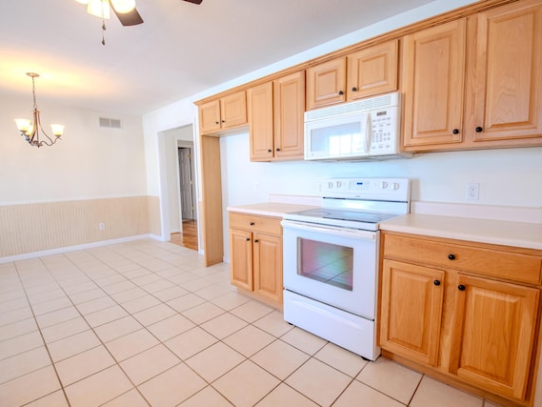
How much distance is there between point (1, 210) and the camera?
4011 millimetres

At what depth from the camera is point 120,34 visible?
7.41 feet

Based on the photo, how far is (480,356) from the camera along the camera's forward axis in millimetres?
1419

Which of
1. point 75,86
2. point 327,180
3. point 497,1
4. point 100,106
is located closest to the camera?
point 497,1

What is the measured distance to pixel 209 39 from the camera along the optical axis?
2377 millimetres

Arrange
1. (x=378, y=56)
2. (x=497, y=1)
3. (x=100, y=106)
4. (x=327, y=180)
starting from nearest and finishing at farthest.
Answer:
(x=497, y=1), (x=378, y=56), (x=327, y=180), (x=100, y=106)

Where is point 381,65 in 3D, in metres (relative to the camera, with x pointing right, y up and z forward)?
(0.77, 0.97, 1.87)

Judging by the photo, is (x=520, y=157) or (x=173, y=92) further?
(x=173, y=92)

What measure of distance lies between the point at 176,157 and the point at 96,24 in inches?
149

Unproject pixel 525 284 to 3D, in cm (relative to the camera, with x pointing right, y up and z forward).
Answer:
(121, -39, 127)

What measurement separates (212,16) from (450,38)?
164cm

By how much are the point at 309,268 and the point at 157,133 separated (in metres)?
4.16

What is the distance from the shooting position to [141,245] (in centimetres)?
500

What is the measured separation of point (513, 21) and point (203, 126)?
2912 millimetres

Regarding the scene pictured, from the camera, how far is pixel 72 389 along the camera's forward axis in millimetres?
1631

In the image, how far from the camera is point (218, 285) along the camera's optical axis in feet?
10.2

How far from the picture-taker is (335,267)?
1961 millimetres

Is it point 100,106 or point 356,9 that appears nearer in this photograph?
point 356,9

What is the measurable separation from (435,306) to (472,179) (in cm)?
90

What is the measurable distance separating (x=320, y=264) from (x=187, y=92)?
127 inches

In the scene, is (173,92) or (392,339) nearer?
(392,339)

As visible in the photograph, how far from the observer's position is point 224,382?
1656 mm

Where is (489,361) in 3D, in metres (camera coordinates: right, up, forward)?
(1.14, -0.83, 1.40)
